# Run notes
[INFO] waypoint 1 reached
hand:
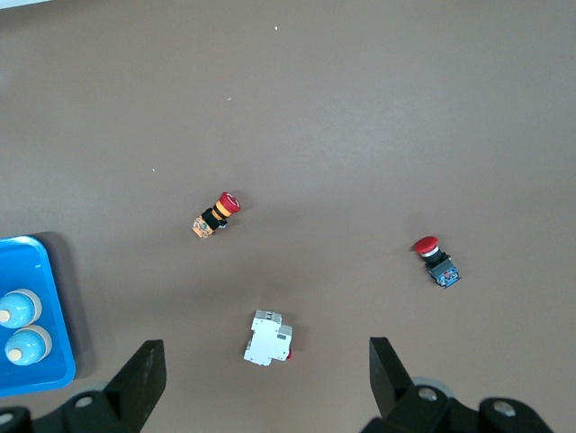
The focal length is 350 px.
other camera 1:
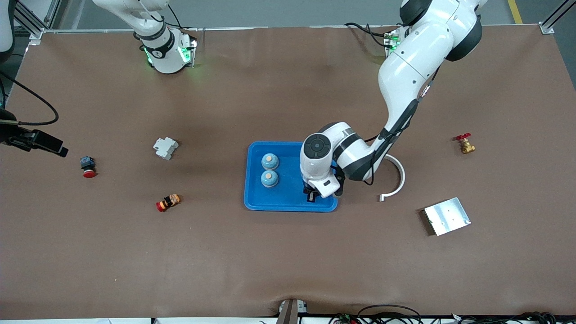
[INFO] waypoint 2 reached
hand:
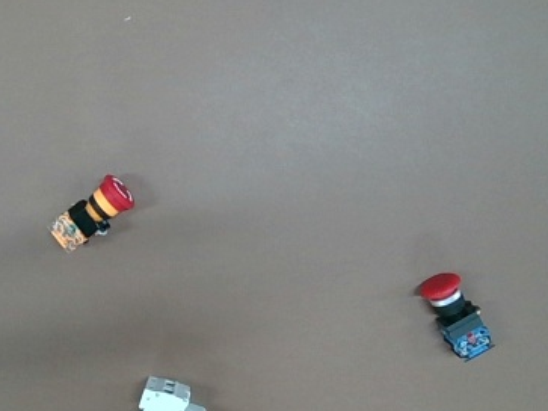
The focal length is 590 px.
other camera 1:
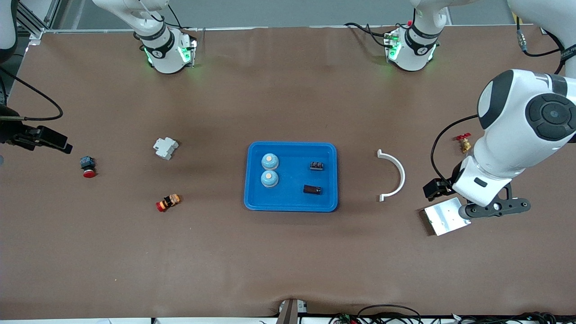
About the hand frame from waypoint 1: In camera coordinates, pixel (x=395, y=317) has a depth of 57.7 cm.
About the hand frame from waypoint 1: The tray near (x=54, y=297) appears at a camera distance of 56.3 cm.
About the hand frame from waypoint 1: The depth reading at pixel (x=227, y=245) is 57.3 cm.
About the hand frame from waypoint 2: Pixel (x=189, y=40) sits 54.2 cm from the camera.
